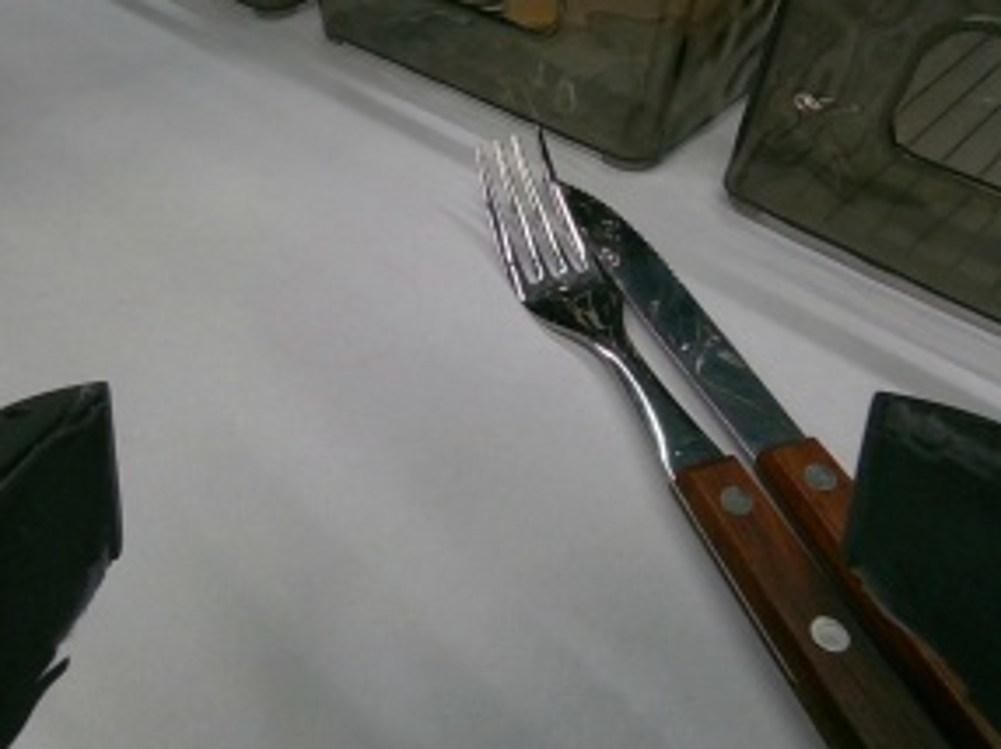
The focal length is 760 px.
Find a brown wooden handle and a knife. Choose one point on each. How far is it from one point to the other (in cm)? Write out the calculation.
Brown wooden handle: at (880, 729), depth ≈ 11.3 cm
Knife: at (806, 481), depth ≈ 14.2 cm
Offset across the image ≈ 3.2 cm
Depth offset = 14.2 - 11.3 = 2.9 cm
Straight-line distance = √(offset across the image² + depth offset²) = √(3.2² + 2.9²) = 4.3 cm
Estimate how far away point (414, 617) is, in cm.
13.7
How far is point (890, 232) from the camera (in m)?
0.180
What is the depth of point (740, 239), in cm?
20.2
